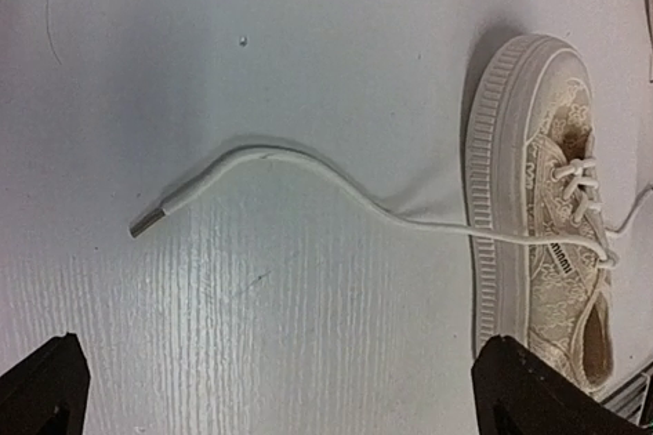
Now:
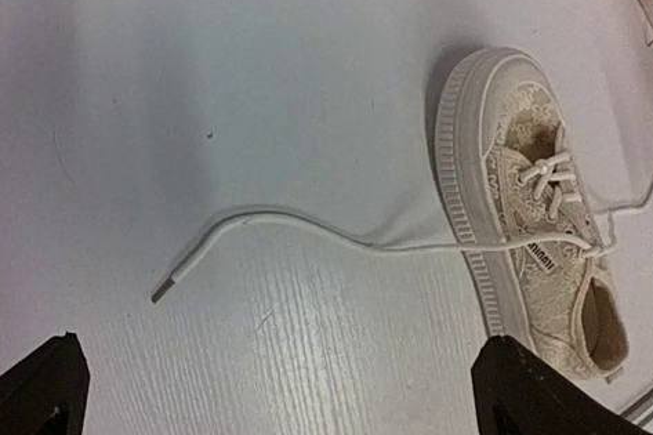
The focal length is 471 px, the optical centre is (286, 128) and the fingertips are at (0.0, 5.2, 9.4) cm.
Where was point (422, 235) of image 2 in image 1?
[438, 212]
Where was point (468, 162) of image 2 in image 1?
[509, 144]
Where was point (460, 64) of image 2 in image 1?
[511, 42]
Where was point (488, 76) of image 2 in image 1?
[545, 61]
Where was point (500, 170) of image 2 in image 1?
[539, 160]
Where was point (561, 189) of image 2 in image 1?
[587, 195]
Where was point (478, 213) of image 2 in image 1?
[505, 200]
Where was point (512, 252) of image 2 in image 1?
[532, 248]
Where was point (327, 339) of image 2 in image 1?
[324, 309]
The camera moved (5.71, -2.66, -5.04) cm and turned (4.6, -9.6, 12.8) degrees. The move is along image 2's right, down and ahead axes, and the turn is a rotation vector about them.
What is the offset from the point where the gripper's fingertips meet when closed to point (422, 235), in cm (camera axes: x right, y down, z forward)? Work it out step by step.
Match in image 1: (438, 212)
Lens distortion: small
Without the rotation = (438, 212) rotated by (-4.6, 9.6, -12.8) degrees = (555, 211)
Shift in x = 555 - 422 = 133 px
Pixels from centre = 555 - 286 = 269 px
Depth = (focal length * move right - pixels from centre * move ahead) / shift = (471 * 5.71 - 269 * (-5.04)) / 133 = (2689.41 - (-1355.76)) / 133 = 4045.17 / 133 = 30.4 cm
Right of the camera: about 9.2 cm
Down from the camera: about 7.3 cm
From the fingertips = (right, down, depth) - fingertips = (9.2, 7.3, 30.4) - (0.0, 5.2, 9.4) = (9.2, 2.1, 21.0) cm
Between the fingers? no
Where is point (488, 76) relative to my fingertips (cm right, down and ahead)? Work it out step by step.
Match in image 1: (545, 61)
Lens distortion: too large to triangulate
Depth by eye: about 28.0 cm
Right of the camera: about 12.8 cm
Down from the camera: about -3.3 cm
From the fingertips = (right, down, depth) - fingertips = (12.8, -3.3, 28.0) - (0.0, 5.2, 9.4) = (12.8, -8.5, 18.6) cm
Between the fingers? no
